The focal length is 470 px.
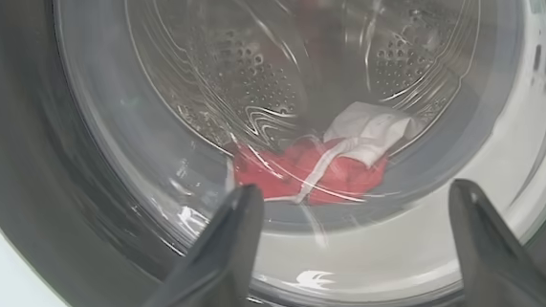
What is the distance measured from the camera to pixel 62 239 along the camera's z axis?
359mm

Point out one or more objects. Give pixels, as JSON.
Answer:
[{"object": "clothes", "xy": [310, 166]}]

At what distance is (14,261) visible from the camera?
415mm

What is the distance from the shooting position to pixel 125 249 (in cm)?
36.5

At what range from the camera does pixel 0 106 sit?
1.047ft

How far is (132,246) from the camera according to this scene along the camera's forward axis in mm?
365

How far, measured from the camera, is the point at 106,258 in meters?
0.364

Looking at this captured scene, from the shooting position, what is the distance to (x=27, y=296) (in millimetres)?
435

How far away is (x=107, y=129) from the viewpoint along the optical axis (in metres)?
0.366
